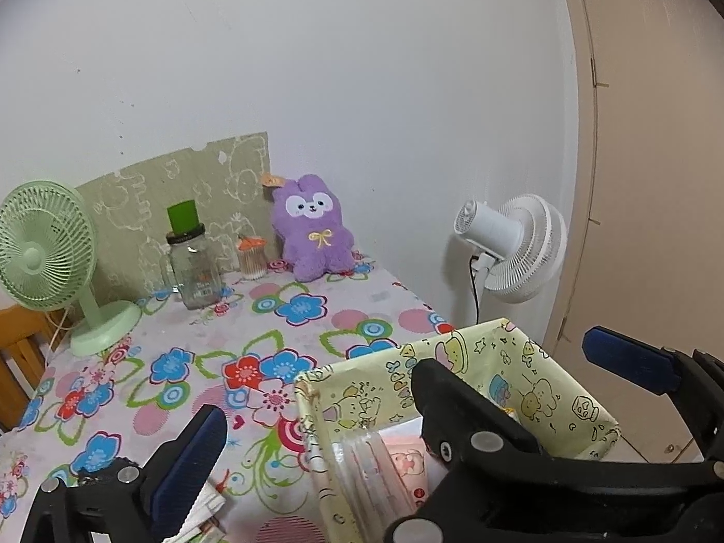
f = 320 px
Which way does the green cap near (182, 214) slide in the picture if it's pulled toward the purple plush, left or right?
A) left
B) right

B)

If you edit the photo so the purple plush and the green cap near (182, 214) trade places, would the purple plush then be on the right or left of the green cap near (182, 214)?
A) left
B) right

A)

